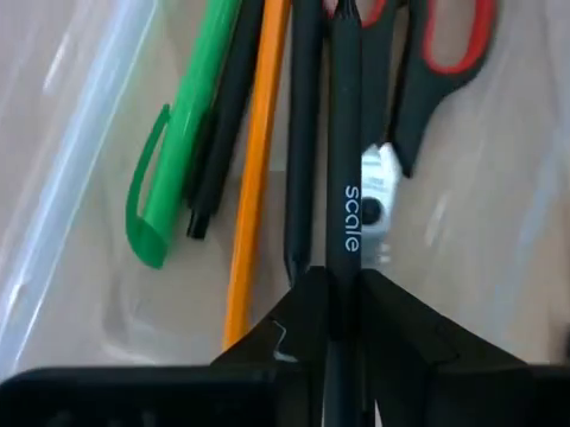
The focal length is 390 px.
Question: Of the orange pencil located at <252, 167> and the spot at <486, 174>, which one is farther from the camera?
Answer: The spot at <486, 174>.

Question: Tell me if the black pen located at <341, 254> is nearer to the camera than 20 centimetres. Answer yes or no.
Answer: Yes.

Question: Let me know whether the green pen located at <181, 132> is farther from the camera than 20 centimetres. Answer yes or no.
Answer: No.

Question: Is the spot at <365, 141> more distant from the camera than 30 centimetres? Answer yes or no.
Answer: No.

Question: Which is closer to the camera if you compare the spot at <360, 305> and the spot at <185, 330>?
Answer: The spot at <360, 305>.

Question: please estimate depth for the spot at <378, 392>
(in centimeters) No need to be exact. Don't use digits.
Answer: Eight centimetres.

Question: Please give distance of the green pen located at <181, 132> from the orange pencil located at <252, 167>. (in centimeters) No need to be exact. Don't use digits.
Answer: Three centimetres.

